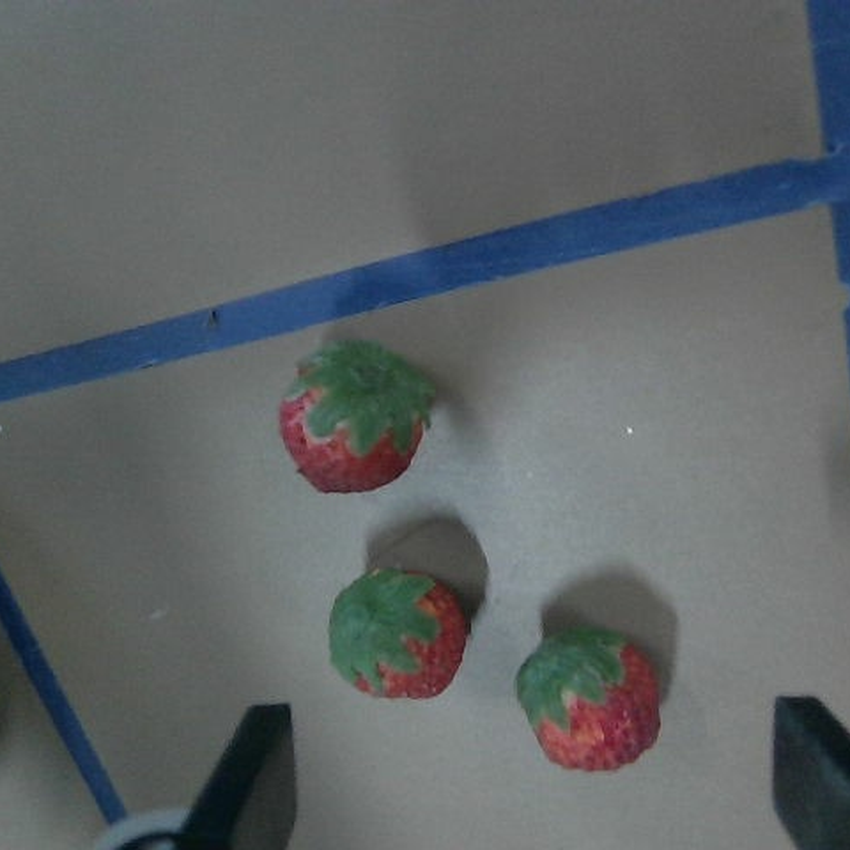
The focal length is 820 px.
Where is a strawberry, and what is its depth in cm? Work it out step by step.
Location: (355, 406)
Edges: (318, 490), (385, 349)
Size in pixels = sqrt((385 - 318)^2 + (490 - 349)^2) = 156 px
Physical size ≈ 3.4 cm
Depth = focal length * physical size / size in pixels = 820 * 3.4 / 156 = 17.9 cm
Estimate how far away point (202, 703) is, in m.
0.238
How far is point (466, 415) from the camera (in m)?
0.187
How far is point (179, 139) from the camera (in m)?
0.176
